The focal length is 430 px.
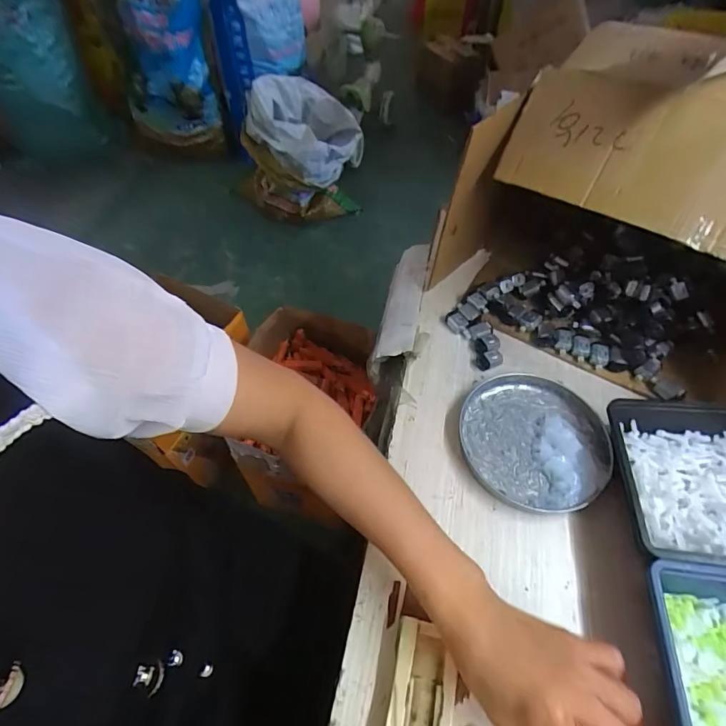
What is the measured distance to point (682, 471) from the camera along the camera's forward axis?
399mm

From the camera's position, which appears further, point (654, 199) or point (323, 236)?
point (323, 236)

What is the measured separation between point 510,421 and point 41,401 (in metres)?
0.403

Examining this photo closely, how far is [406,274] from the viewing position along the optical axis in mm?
579

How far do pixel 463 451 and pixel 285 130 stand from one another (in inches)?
51.88

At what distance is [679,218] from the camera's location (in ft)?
1.239

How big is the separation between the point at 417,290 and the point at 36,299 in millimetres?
437

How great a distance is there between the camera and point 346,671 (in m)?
0.329

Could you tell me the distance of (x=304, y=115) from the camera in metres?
1.601

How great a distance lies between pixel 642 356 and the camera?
1.582 feet

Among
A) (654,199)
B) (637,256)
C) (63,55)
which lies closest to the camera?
(654,199)

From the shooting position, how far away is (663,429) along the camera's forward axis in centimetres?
41.5

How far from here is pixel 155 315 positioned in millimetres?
238

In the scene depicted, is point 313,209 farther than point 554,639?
Yes

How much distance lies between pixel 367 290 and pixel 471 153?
1242 millimetres

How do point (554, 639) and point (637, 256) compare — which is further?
point (637, 256)

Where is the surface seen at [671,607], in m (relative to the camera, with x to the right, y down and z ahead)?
(0.231, 0.183, 0.323)

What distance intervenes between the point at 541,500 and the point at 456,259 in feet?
1.045

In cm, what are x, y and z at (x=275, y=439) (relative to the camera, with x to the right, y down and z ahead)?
(-6.7, 5.9, 33.2)

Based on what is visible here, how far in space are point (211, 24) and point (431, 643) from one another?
2.131 metres

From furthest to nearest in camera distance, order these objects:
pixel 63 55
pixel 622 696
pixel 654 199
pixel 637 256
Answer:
pixel 63 55 > pixel 637 256 > pixel 654 199 > pixel 622 696

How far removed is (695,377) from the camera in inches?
18.53

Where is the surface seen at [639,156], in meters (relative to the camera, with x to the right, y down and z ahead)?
(0.246, -0.184, 0.383)
